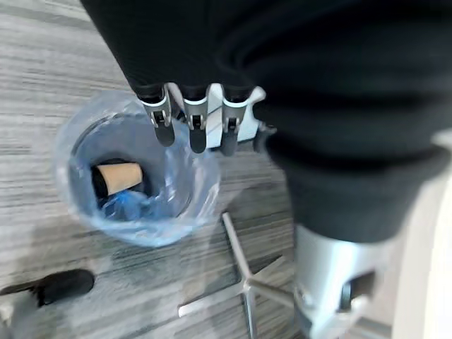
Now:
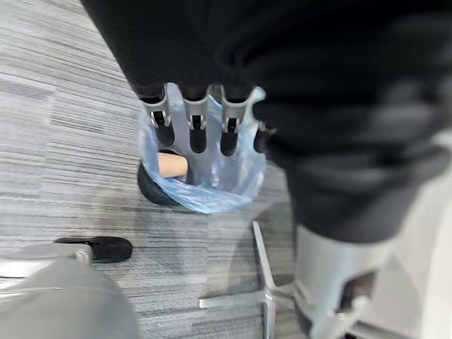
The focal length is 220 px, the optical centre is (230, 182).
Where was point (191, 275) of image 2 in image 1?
[166, 285]
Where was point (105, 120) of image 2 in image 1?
[32, 137]
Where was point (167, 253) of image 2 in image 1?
[135, 272]
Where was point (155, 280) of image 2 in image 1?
[127, 303]
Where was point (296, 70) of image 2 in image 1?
on the gripper
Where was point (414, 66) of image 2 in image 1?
on the gripper
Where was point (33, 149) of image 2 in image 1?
out of view
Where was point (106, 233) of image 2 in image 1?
[59, 268]
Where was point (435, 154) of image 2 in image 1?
on the gripper
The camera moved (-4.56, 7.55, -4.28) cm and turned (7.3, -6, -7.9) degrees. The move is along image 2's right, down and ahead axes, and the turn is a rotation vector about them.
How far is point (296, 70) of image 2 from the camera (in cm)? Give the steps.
Same point in image 1: it moves with the camera, so can't triangulate
Estimated depth ≈ 5.3 cm
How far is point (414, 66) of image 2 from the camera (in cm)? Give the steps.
Same point in image 1: it moves with the camera, so can't triangulate
Estimated depth ≈ 4.3 cm
